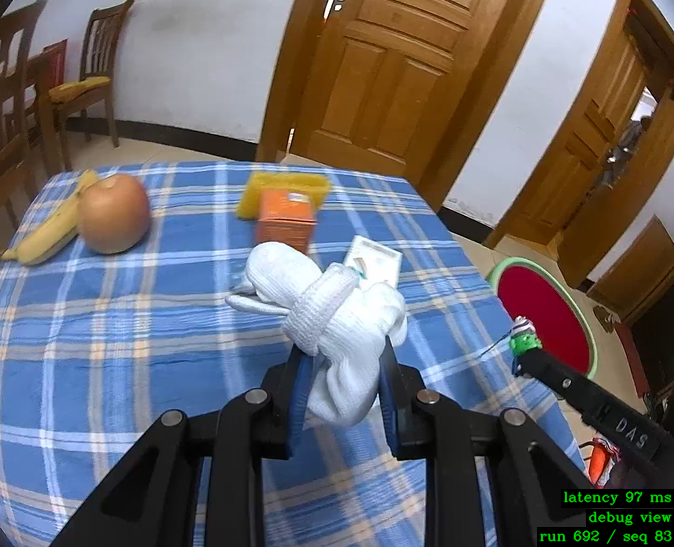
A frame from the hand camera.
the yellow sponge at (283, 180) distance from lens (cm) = 24.7
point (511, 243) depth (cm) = 166.0
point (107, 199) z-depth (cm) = 16.4
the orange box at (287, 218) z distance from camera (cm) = 21.8
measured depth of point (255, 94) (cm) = 111.7
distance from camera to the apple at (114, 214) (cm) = 16.9
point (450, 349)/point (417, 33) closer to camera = point (450, 349)
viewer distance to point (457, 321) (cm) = 26.3
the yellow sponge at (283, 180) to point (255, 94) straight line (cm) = 120.0
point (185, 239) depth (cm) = 23.6
